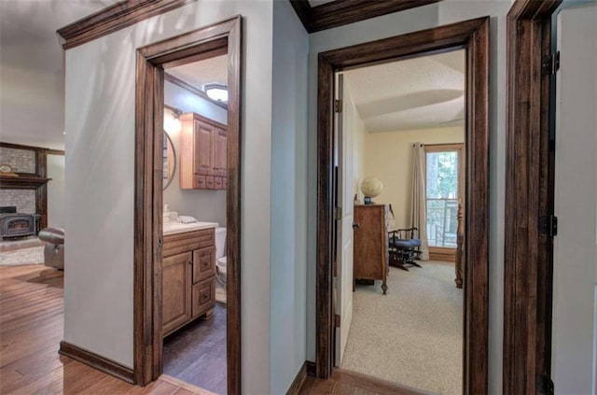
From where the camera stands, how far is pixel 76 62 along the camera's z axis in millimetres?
1896

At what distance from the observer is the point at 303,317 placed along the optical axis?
171cm

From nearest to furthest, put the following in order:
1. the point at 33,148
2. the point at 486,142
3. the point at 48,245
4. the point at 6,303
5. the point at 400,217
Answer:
1. the point at 486,142
2. the point at 6,303
3. the point at 48,245
4. the point at 400,217
5. the point at 33,148

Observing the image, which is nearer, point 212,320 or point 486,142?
point 486,142

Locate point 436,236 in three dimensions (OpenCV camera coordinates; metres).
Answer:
(2.61, 0.74, 5.11)

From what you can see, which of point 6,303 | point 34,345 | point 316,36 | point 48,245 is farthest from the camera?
point 48,245

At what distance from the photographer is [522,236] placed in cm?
125

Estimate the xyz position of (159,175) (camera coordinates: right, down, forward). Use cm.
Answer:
(-87, -14, 169)

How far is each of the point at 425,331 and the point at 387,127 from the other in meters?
3.63

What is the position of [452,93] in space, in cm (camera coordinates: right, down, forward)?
(187, -126, 327)

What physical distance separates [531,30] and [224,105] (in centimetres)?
312

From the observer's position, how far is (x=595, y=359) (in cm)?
116

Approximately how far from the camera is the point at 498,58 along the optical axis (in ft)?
4.34

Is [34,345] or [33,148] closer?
[34,345]

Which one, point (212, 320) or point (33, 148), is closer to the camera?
point (212, 320)

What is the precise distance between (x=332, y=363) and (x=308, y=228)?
2.97ft

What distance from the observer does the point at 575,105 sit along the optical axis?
1146 mm

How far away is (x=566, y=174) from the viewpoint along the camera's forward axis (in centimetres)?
116

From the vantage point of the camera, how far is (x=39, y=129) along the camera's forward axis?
5.44 m

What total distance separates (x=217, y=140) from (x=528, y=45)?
2.88 meters

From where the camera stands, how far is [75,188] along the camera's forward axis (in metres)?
1.91

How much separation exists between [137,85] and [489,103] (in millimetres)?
1946

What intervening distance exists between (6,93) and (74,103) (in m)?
2.87
